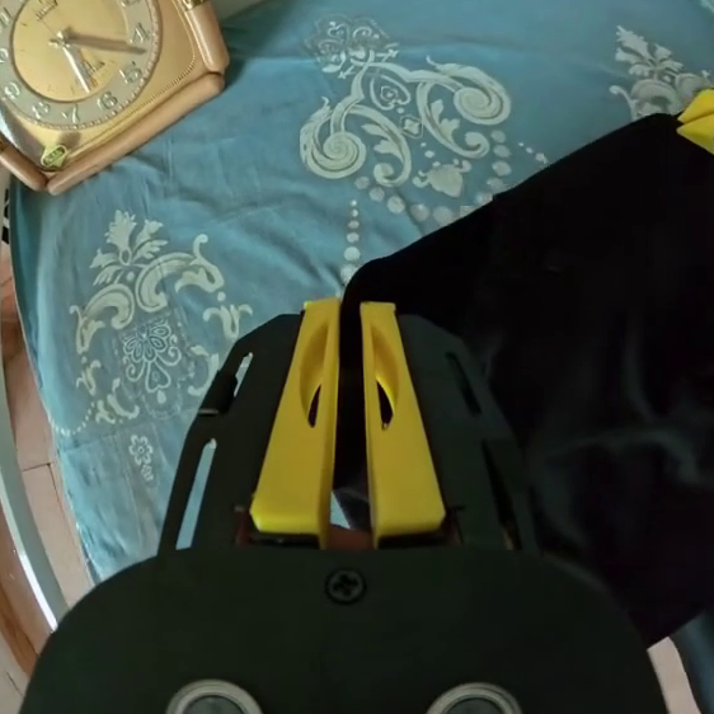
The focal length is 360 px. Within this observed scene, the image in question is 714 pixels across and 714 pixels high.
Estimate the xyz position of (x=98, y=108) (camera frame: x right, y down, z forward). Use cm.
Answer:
(-38.3, -35.4, 35.3)

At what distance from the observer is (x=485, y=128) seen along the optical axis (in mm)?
333

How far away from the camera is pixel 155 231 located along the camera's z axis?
0.40 metres

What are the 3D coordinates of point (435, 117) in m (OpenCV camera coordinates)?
(0.092, -0.269, 0.342)

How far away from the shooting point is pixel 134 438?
0.39 meters

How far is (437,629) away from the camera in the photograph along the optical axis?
46 mm

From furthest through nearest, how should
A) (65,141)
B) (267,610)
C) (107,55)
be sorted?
(65,141)
(107,55)
(267,610)

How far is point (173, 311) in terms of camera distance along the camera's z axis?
387mm

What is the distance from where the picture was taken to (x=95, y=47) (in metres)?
0.28

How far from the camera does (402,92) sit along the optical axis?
1.142 ft

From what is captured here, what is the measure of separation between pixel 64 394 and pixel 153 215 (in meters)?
0.29

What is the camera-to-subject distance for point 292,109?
36.9 centimetres

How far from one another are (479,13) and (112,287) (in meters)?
0.64

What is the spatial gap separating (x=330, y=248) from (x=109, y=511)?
45.3cm

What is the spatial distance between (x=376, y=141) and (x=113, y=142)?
397 mm

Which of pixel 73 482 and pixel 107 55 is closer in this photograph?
pixel 107 55

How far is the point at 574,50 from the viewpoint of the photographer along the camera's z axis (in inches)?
12.14

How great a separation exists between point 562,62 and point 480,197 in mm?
250

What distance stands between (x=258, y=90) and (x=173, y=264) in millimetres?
260

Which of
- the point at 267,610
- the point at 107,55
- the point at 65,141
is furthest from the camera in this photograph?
the point at 65,141

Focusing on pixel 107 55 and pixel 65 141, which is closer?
pixel 107 55

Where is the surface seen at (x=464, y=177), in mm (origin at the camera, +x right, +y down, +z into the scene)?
(116, -188, 338)

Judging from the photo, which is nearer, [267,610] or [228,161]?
[267,610]
